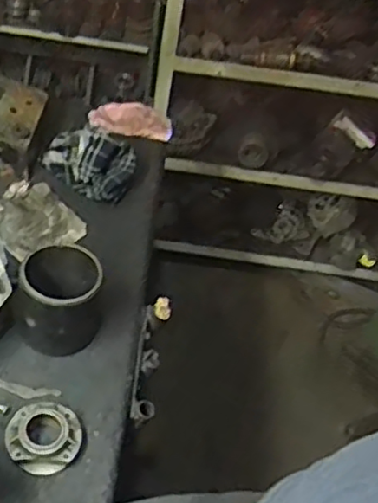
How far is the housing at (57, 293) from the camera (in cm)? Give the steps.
Edge pixels: (57, 245), (57, 356)
Physical size: about 15.4 cm
Size in pixels = 356 - 245 = 111 px
Focal length: about 650 px
Depth = focal length * physical size / size in pixels = 650 * 15.4 / 111 = 90.2 cm
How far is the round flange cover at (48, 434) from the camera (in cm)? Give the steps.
Edge pixels: (4, 438), (83, 438)
Physical size: about 9.7 cm
Size in pixels = 83 - 4 = 79 px
Depth = focal length * physical size / size in pixels = 650 * 9.7 / 79 = 79.8 cm
